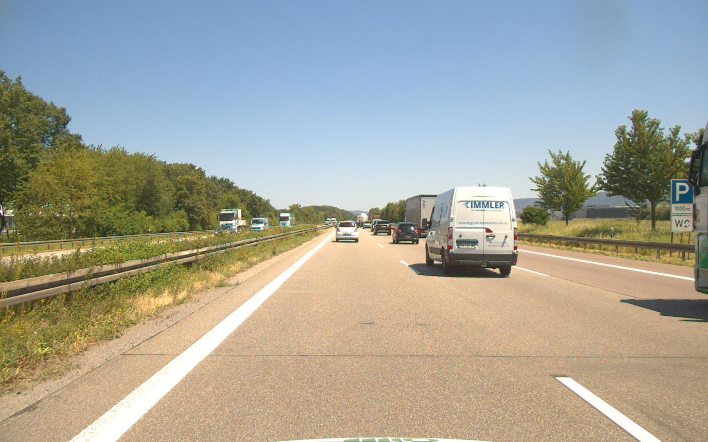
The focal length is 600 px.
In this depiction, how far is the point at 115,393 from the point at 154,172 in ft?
257

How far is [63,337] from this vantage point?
7548 millimetres

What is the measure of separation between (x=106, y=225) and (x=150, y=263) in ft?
189

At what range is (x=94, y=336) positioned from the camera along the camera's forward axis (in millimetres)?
7760

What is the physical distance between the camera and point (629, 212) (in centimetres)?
4010

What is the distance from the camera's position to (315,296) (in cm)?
1198

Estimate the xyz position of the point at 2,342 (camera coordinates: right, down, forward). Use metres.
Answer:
(-3.96, 1.32, 6.59)

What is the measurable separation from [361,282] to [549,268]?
7.83m

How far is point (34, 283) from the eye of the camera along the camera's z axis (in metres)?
7.89

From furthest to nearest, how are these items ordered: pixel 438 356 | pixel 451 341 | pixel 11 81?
1. pixel 11 81
2. pixel 451 341
3. pixel 438 356

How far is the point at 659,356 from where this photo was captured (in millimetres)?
6754

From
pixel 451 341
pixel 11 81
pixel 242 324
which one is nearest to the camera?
pixel 451 341

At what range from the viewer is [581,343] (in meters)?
7.37

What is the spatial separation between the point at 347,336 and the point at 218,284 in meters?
7.01

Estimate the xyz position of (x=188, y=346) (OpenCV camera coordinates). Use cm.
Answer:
(-202, 145, 703)

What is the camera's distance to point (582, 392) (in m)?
5.24

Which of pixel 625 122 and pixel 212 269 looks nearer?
pixel 212 269

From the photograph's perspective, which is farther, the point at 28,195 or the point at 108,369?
the point at 28,195

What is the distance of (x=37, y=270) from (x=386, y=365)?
533 centimetres

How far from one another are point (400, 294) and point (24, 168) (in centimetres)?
5949

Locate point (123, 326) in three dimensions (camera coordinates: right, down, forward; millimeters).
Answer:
(-3364, 1476, 8468)

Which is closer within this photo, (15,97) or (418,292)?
(418,292)

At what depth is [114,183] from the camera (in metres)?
71.2
